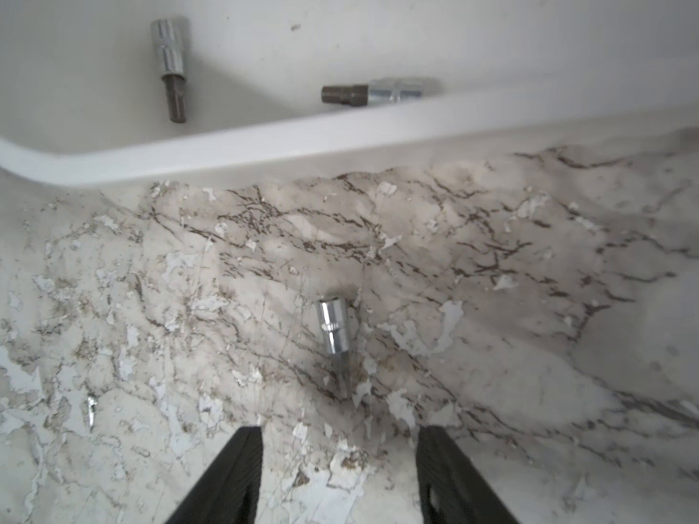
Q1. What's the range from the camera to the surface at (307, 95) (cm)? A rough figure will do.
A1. Approx. 12 cm.

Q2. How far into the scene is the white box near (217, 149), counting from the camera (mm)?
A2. Approx. 54 mm.

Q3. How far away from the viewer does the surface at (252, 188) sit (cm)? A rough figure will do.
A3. Approx. 12 cm.

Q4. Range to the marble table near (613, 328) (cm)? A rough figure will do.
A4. Approx. 11 cm.

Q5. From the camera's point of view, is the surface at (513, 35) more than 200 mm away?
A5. Nope.

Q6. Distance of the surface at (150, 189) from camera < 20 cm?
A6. Yep.

